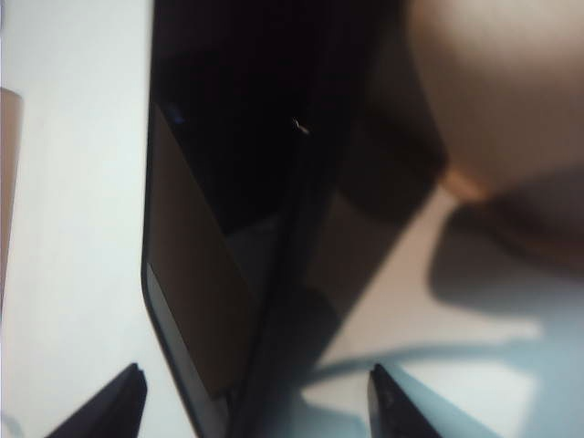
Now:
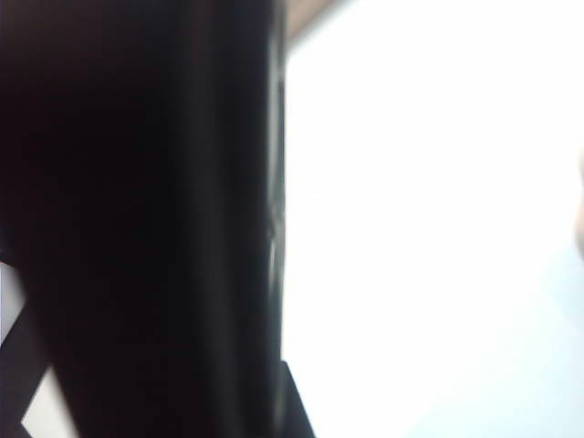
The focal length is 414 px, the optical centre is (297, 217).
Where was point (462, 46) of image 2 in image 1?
out of view
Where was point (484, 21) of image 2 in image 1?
out of view
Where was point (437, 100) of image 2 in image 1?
out of view
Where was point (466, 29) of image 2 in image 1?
out of view
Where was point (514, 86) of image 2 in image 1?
out of view
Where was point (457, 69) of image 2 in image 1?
out of view
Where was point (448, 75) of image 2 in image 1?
out of view
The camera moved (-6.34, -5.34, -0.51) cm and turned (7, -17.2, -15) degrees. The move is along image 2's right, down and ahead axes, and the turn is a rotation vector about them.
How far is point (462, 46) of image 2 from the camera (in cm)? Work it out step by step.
Same point in image 1: out of view, so can't triangulate
Depth by eye ≈ 27.5 cm
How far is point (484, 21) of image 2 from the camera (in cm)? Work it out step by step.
Same point in image 1: out of view, so can't triangulate
Depth by eye ≈ 26.7 cm
